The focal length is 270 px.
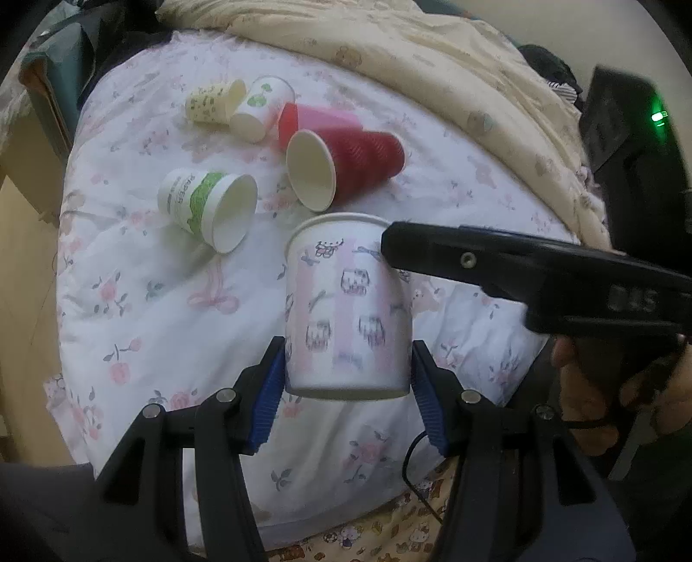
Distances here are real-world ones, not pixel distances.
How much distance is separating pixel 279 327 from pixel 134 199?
0.750 ft

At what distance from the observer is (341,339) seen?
0.306 ft

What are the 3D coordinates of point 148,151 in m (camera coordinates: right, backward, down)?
(-0.263, -0.249, -0.167)

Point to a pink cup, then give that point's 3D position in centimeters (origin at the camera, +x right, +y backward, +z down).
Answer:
[320,121], at (-3.1, -26.7, -17.8)

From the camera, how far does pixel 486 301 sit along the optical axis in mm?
291

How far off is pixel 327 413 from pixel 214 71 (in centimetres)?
56.2

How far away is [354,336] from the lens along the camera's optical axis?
94mm

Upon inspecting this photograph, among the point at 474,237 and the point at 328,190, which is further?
the point at 328,190

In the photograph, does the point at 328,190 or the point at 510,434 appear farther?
the point at 328,190

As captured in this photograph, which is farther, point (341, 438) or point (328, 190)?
point (328, 190)

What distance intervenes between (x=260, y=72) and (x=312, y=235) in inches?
18.64

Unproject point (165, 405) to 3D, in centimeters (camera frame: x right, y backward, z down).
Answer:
(-14.8, -16.0, 10.3)

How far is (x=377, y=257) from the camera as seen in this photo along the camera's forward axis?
0.104 metres

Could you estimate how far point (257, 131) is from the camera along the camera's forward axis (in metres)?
0.278

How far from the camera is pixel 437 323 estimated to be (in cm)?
26.1

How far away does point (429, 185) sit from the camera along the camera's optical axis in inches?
13.69

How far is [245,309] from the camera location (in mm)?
222

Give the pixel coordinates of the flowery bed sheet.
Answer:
[152,311]

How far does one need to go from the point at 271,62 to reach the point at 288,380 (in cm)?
57.5

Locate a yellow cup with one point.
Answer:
(214, 102)

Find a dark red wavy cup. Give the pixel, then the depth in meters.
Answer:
[346, 169], 0.237 meters
